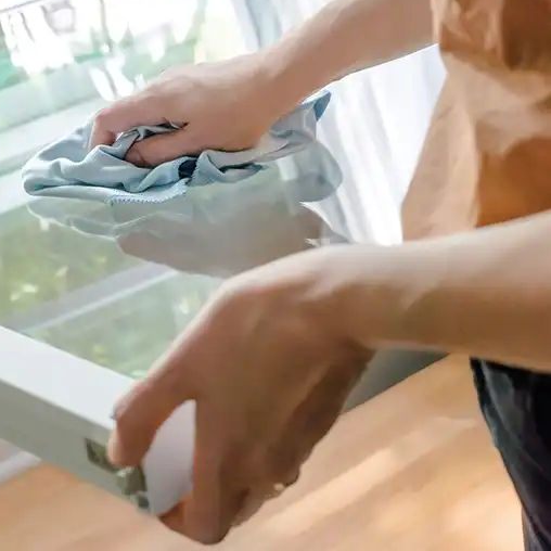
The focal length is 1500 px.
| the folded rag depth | 101.1 centimeters. |
